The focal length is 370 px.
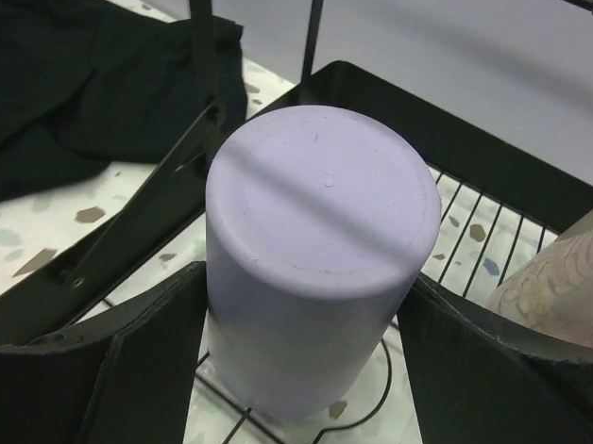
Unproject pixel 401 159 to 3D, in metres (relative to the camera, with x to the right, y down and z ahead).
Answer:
(0.031, -0.018, 0.108)

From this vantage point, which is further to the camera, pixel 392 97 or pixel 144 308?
pixel 392 97

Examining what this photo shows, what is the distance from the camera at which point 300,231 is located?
0.091m

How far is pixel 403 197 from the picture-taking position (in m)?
0.100

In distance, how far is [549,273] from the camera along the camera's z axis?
0.604ft

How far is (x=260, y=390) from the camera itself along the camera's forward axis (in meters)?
0.140

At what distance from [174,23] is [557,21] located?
1.121ft

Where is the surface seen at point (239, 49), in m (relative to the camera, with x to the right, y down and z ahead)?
(-0.061, -0.185, 0.401)

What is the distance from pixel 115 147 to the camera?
0.294 m

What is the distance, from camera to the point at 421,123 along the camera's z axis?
0.945ft

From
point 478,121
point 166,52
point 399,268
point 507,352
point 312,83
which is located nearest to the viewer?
point 507,352

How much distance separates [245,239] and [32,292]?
0.433 feet

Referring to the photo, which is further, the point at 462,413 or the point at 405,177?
the point at 405,177

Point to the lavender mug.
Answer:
(320, 252)

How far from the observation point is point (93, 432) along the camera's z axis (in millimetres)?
69

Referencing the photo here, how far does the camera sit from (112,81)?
325 mm

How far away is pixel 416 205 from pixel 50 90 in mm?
323

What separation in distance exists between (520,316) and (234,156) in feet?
0.606
